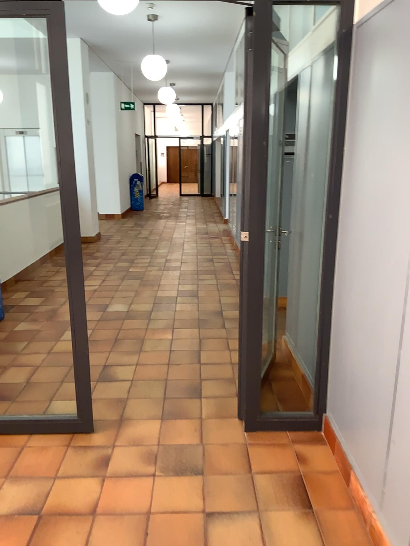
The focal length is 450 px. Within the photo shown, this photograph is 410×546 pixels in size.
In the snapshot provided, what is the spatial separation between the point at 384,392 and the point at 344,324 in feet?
1.85

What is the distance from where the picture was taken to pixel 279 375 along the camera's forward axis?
3148mm

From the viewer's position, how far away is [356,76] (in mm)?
2121

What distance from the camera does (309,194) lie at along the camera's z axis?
2.92 metres

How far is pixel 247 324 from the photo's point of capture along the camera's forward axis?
2.64 m

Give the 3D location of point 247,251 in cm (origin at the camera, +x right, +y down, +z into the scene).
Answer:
(25, -9, 257)

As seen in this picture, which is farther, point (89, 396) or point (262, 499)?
point (89, 396)

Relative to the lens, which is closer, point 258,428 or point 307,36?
point 258,428

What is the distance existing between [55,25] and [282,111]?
2.60 m

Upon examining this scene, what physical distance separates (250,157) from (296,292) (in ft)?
3.98

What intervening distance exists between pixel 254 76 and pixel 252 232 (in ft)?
2.64

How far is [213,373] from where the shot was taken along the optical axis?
340 centimetres

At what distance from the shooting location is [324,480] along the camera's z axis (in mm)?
2258

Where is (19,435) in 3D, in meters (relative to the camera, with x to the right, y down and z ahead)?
(-1.07, 0.97, 2.62)

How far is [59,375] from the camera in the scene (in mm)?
3330

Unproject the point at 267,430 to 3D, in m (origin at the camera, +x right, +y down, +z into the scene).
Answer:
(0.37, 0.96, 2.66)

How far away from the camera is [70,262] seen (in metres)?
2.60

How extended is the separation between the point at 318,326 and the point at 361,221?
2.87ft

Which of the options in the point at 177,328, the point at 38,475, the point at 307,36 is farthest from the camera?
the point at 177,328

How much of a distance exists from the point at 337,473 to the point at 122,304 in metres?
3.12

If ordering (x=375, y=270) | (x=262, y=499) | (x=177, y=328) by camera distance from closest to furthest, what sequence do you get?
1. (x=375, y=270)
2. (x=262, y=499)
3. (x=177, y=328)

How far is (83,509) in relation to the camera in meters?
2.07
